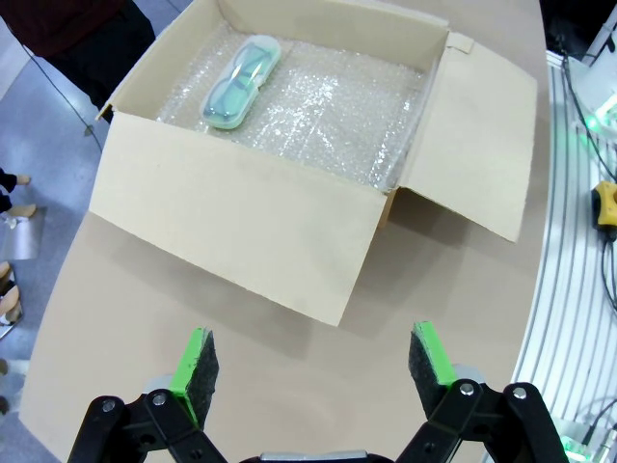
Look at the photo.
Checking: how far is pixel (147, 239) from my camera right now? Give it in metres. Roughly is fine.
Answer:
Somewhere near 0.35 metres.
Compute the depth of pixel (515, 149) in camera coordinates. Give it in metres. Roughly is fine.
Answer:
Maybe 0.31 metres.
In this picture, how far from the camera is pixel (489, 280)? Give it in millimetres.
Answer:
Approximately 359 millimetres.
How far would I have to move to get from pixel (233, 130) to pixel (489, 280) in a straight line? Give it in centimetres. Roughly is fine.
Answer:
~37 centimetres
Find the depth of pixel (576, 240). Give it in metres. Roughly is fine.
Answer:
Its depth is about 0.43 metres.
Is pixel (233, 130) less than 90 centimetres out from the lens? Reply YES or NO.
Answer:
YES.
